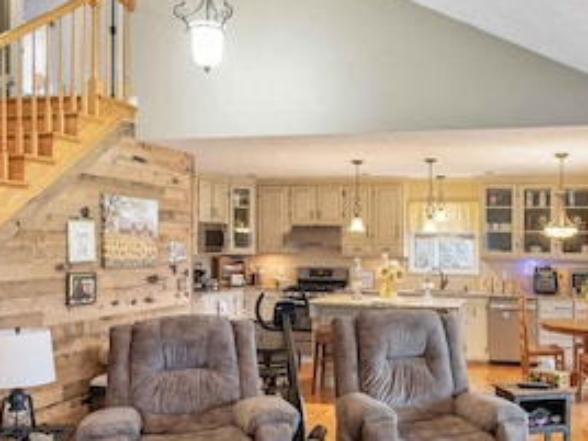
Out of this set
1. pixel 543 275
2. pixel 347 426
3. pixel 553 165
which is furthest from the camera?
pixel 543 275

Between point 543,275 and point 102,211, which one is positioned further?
point 543,275

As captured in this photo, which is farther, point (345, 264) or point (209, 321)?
point (345, 264)

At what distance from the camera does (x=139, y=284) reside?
5.92 metres

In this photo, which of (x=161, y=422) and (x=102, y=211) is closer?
(x=161, y=422)

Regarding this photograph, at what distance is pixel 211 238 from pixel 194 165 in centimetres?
213

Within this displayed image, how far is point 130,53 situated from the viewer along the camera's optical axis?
5848 mm

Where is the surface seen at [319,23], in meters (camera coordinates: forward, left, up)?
(5.37, -0.21, 1.44)

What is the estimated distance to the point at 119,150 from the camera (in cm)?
567

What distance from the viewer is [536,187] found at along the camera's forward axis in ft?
28.1

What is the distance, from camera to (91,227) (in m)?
5.35

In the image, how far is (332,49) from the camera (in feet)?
17.5

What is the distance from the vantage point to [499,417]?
11.8ft

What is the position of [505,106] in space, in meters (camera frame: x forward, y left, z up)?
(4.89, -1.48, 0.79)

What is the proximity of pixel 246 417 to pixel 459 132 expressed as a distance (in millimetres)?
2670

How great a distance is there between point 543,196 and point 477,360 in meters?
2.20

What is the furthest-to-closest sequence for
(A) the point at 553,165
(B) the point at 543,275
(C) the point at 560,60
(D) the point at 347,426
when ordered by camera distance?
(B) the point at 543,275
(A) the point at 553,165
(C) the point at 560,60
(D) the point at 347,426

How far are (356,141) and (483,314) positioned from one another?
12.2ft

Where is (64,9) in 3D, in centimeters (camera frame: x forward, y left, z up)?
(518, 154, 142)

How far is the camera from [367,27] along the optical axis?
526cm

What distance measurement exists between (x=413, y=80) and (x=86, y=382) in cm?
329

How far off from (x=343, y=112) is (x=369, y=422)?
100 inches

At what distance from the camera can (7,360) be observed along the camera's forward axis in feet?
10.6
